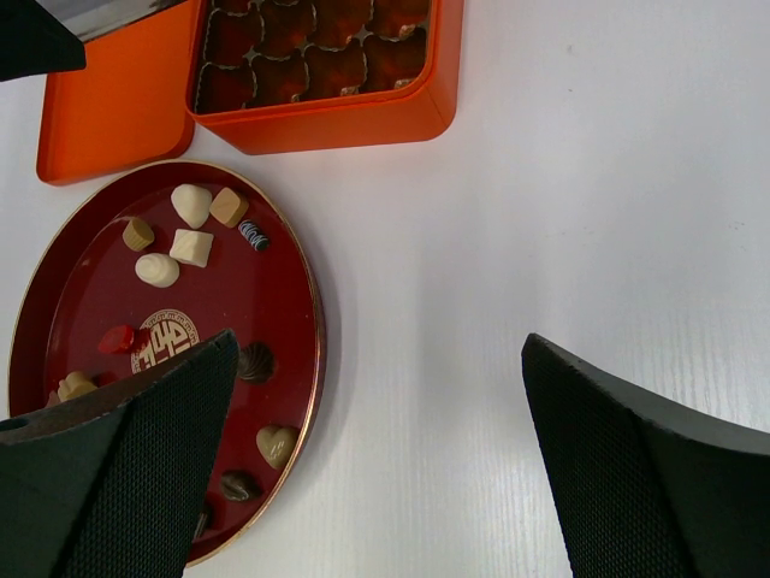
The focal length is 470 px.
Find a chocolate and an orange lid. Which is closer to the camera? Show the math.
Chocolate: at (238, 487), depth ≈ 31.3 cm
Orange lid: at (116, 117), depth ≈ 44.1 cm
Compare the depths: 31.3 < 44.1
Answer: chocolate
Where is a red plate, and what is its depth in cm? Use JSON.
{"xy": [84, 292], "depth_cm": 41.5}
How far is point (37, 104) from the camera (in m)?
0.489
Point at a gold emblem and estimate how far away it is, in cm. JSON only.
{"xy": [172, 330], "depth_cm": 37.0}
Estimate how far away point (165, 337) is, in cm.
37.1
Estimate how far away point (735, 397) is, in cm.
23.6
